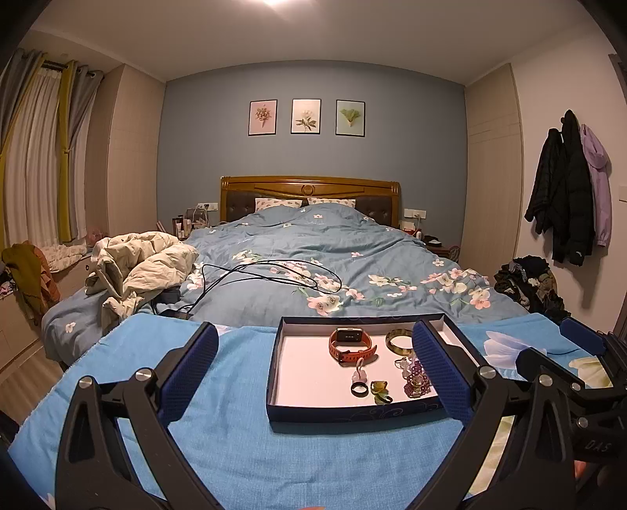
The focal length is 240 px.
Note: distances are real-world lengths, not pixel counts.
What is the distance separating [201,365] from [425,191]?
2663mm

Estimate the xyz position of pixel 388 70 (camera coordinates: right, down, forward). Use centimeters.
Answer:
(80.6, -202.3, 199.6)

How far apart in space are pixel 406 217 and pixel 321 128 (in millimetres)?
1280

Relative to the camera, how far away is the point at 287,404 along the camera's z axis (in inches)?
9.64

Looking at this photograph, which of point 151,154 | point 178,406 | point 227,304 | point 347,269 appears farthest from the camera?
point 151,154

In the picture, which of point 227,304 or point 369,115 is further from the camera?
point 369,115

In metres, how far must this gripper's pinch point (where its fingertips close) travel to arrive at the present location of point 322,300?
0.566

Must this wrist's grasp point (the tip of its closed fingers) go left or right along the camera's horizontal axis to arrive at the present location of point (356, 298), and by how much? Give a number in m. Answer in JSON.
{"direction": "right", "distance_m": 0.141}

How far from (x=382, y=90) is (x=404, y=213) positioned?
1.372 meters

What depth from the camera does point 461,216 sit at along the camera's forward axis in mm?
2384

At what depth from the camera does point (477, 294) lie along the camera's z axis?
739mm

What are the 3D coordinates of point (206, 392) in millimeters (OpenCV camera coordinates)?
(-135, 172, 242)

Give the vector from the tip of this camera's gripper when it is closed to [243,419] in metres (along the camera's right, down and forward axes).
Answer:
(-0.080, 0.151, 0.084)

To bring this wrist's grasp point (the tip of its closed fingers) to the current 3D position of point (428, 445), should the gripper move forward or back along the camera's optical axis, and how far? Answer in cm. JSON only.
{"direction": "forward", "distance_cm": 4.4}

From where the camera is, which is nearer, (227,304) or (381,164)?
(227,304)

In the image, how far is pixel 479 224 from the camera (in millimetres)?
2075

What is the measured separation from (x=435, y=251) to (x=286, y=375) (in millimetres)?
2152

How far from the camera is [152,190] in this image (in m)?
2.327

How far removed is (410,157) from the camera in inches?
88.72

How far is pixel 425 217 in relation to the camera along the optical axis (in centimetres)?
241.1

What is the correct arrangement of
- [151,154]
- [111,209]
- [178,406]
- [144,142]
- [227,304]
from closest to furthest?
[178,406] → [227,304] → [111,209] → [144,142] → [151,154]

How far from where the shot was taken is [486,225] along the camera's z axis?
6.438 feet

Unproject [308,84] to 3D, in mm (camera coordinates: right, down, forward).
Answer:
(-71, -1787, 2087)

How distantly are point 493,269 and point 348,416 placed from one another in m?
2.325

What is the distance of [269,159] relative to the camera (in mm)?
2319

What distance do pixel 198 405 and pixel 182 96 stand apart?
124.46 inches

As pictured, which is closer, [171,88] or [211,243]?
[211,243]
